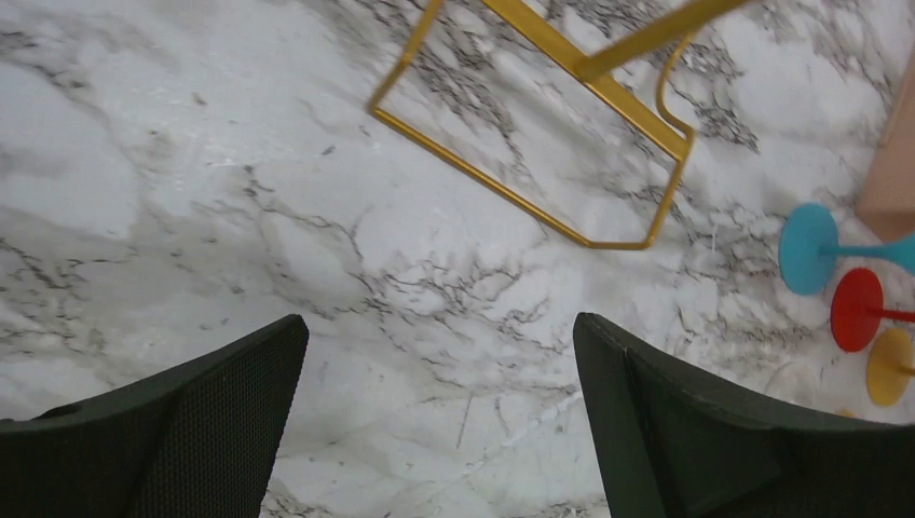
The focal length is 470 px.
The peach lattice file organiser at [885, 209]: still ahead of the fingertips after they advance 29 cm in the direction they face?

No

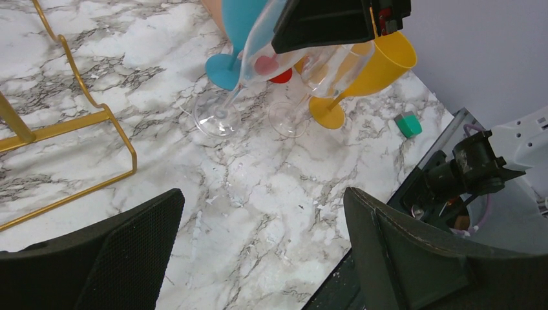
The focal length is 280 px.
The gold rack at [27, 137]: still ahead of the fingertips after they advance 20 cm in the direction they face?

No

